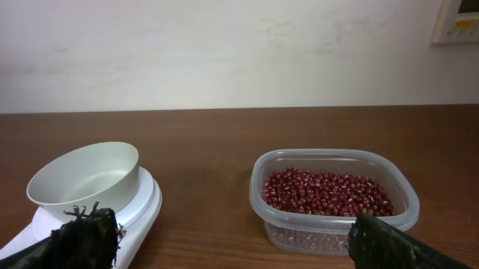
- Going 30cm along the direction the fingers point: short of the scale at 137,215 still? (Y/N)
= N
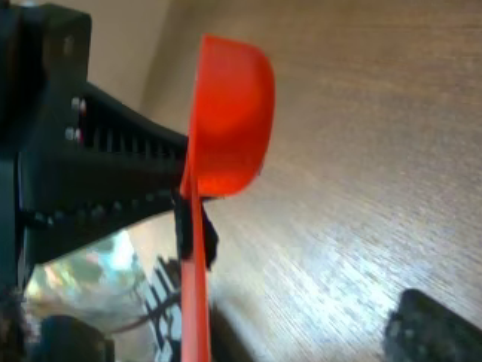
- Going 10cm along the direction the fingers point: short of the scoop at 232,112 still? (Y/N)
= N
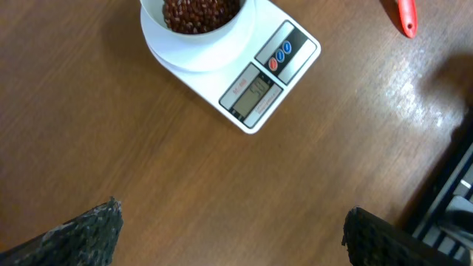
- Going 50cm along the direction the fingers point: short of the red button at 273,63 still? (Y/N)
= N
